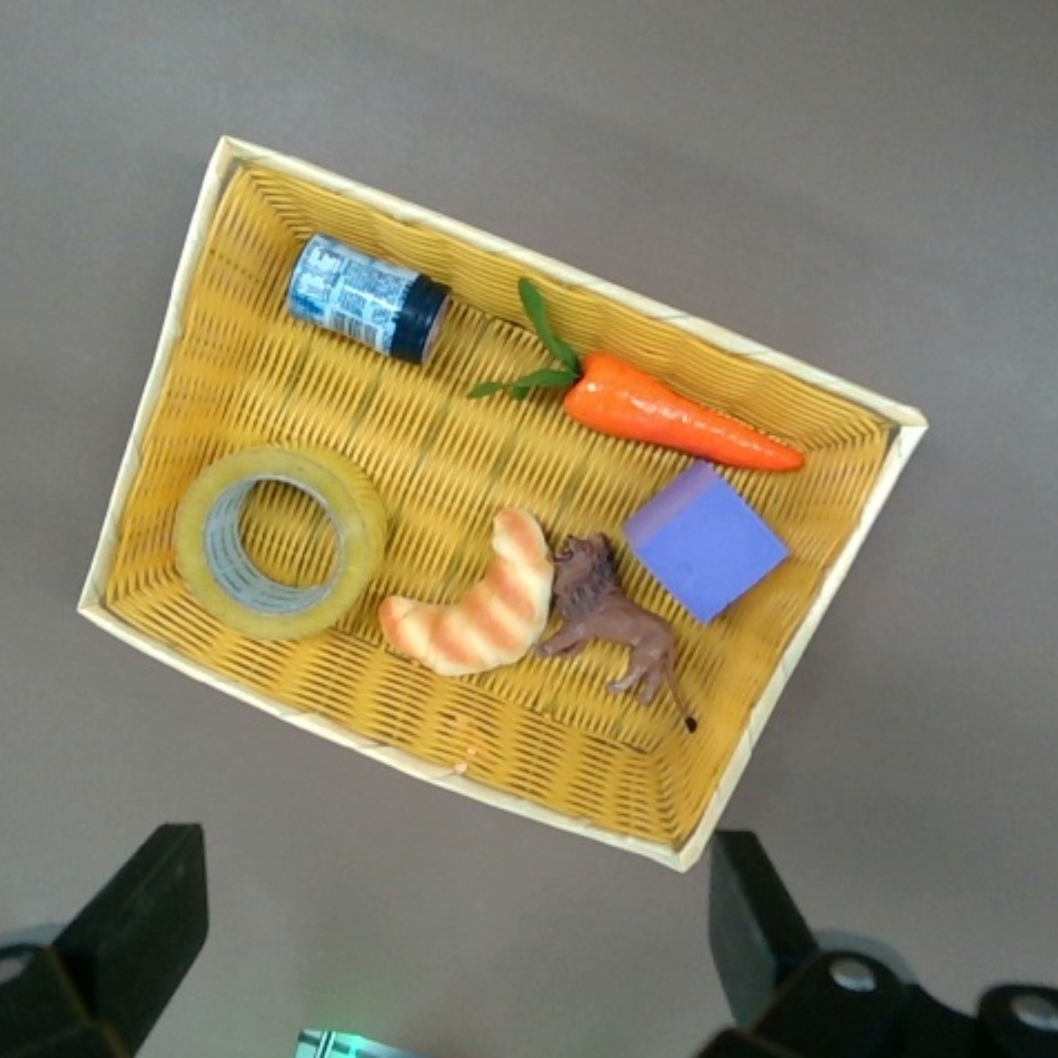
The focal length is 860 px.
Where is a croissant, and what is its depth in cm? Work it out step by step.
Position in the image: (485, 632)
Endpoints: (414, 657), (548, 554)
Size in the image = √((548 - 414)² + (657 - 554)²) = 169 px
Real size ≈ 10.2 cm
Distance from the camera = focal length × real size / size in the image = 860 × 10.2 / 169 = 51.9 cm
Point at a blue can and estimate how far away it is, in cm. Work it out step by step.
Position in the image: (387, 305)
Endpoints: (294, 270), (438, 328)
Size in the image = √((438 - 294)² + (328 - 270)²) = 155 px
Real size ≈ 8.2 cm
Distance from the camera = focal length × real size / size in the image = 860 × 8.2 / 155 = 45.5 cm
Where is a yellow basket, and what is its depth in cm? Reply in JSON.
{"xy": [530, 739], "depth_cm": 52.7}
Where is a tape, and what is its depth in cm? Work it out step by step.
Position in the image: (267, 610)
Endpoints: (176, 543), (383, 543)
Size in the image = 383 - 176 = 207 px
Real size ≈ 11.7 cm
Distance from the camera = focal length × real size / size in the image = 860 × 11.7 / 207 = 48.6 cm
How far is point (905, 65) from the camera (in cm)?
46.8
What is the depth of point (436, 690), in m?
0.53
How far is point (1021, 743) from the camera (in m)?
0.54
